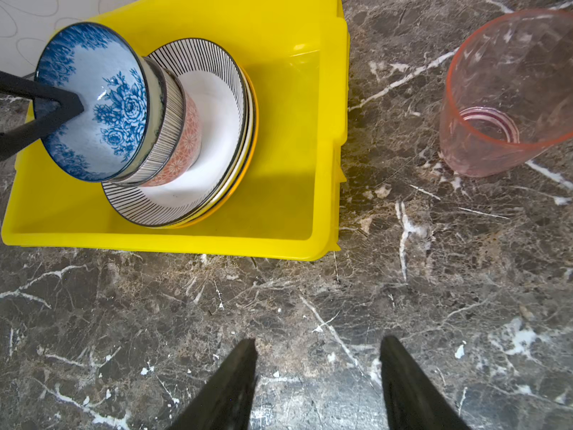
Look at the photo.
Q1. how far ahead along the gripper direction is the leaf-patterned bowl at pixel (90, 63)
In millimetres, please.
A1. 185 millimetres

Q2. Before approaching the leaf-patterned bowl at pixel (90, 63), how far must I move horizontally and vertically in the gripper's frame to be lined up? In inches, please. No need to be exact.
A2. left: 8 inches, then up: 4 inches

